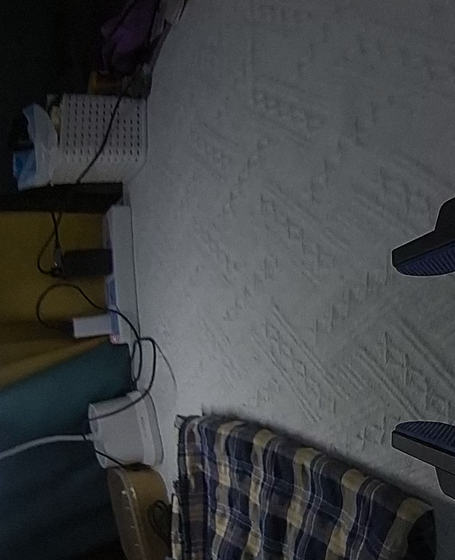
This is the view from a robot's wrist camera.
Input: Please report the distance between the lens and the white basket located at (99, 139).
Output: Depth: 47.9 centimeters.
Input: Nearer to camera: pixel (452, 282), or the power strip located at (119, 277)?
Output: Closer: pixel (452, 282)
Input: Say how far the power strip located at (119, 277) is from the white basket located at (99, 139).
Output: Roughly 18.6 centimeters in a straight line.
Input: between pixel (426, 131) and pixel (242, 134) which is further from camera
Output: Pixel (242, 134).
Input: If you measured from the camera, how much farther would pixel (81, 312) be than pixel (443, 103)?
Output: Something like 40.0 centimeters.
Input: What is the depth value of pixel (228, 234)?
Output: It's 34.8 centimeters away.
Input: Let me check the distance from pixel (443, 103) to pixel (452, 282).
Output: Around 9.3 centimeters.
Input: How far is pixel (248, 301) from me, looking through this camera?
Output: Depth: 32.7 centimeters.
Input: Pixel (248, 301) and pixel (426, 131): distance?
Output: Somewhere around 18.9 centimeters.
